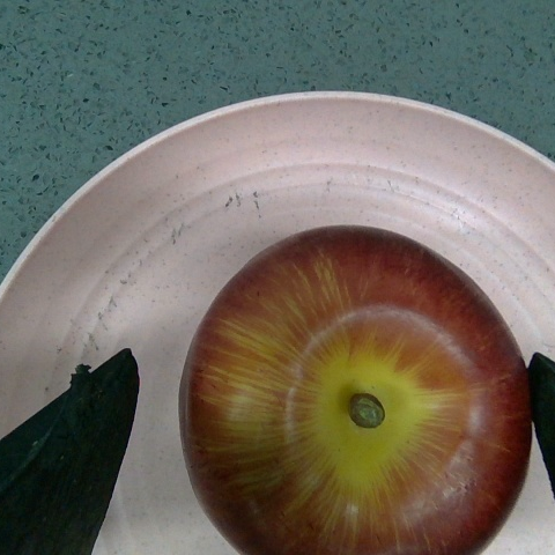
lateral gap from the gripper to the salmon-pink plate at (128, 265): 61 millimetres left
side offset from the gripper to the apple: 3 millimetres right
